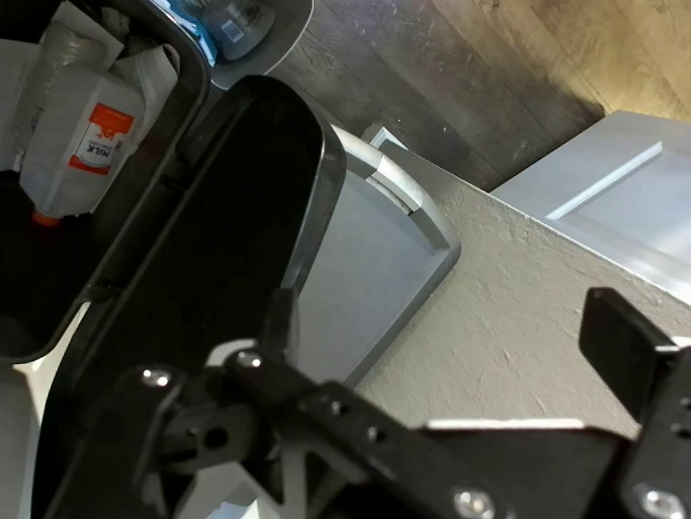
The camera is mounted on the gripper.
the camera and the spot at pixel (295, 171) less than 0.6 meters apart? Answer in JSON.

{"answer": true}

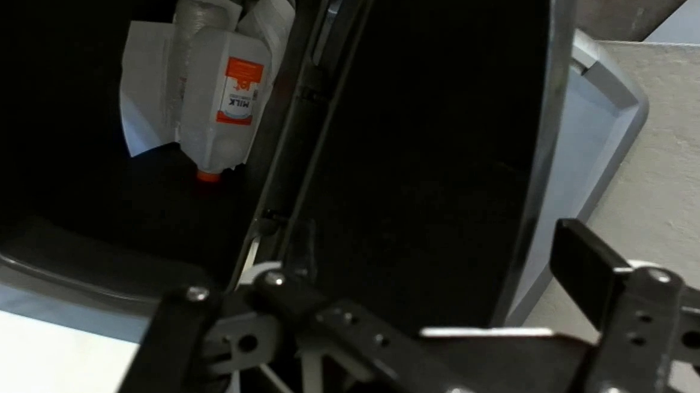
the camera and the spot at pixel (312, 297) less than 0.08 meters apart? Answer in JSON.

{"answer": false}

